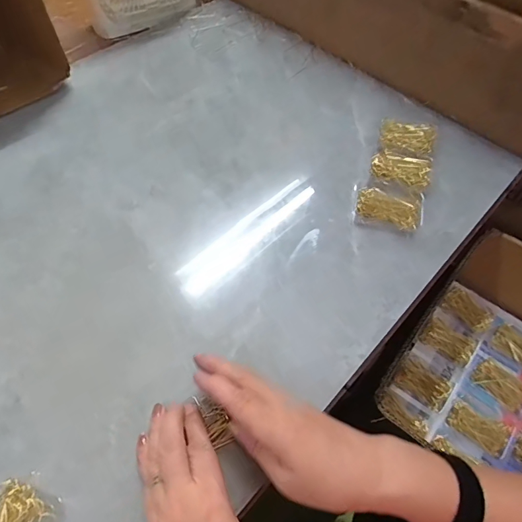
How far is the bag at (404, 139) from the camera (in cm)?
52.4
